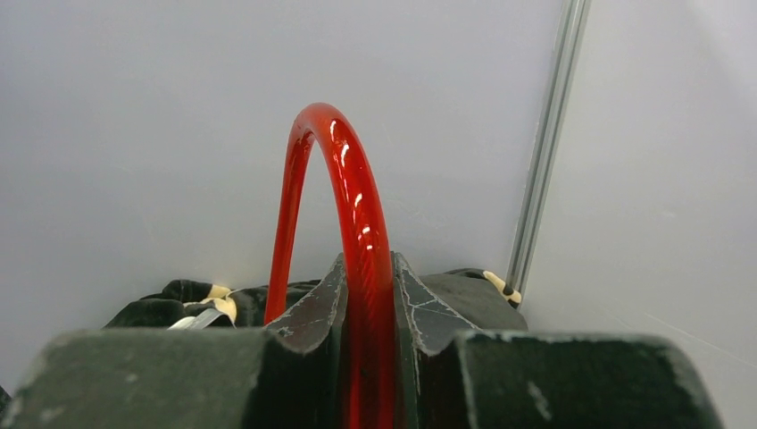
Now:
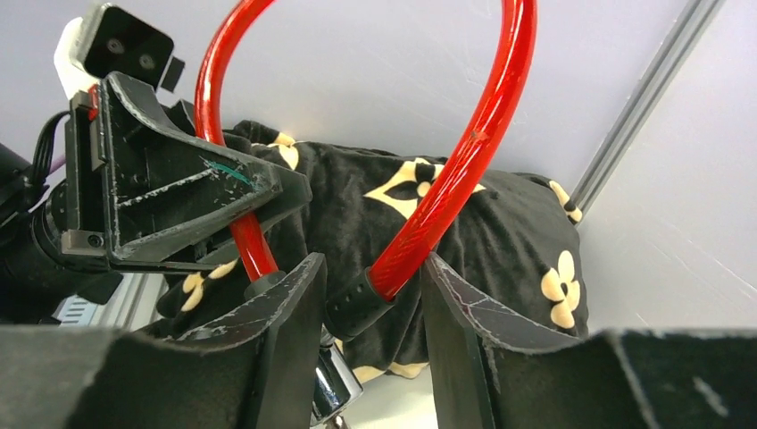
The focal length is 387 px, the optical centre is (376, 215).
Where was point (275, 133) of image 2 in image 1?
[208, 287]
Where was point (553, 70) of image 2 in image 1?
[457, 176]
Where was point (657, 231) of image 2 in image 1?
[588, 296]
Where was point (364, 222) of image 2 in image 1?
hidden
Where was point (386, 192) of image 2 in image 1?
hidden
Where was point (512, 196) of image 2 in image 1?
[454, 297]
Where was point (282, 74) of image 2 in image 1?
[208, 229]
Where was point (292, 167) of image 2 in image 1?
[232, 320]
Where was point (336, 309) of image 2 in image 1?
moved
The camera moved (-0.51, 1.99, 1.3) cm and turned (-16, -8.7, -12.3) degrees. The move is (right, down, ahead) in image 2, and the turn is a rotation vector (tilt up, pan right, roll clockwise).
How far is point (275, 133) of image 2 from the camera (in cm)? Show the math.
In image 1: (208, 287)
Lens distortion: small
Corrected for the turn = (208, 287) rotated by (16, 8.7, 12.3) degrees = (275, 148)
Shift in y = 148 − 133 = 15 px
Pixels from centre = 148 − 215 = -67 px
Depth = (focal length × move down − pixels from centre × move ahead) / shift = (387 × 1.99 − (-67) × 1.3) / 15 = (770.13 − (-87.1)) / 15 = 857.23 / 15 = 57.1 cm
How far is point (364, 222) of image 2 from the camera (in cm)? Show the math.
In image 1: hidden, so can't triangulate
Estimated depth ≈ 46.1 cm
